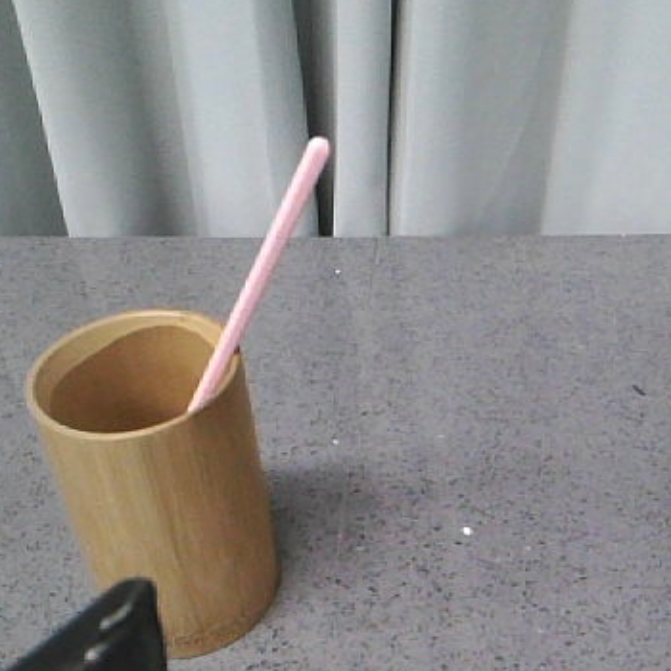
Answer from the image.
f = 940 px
If you guide a person facing the camera toward the bamboo cup by clock directions, with 12 straight ahead, is it closer to 9 o'clock or 3 o'clock?
=> 3 o'clock
To set a cup down as far from the bamboo cup as possible, which side of the image should it go on, right or left?
=> Right
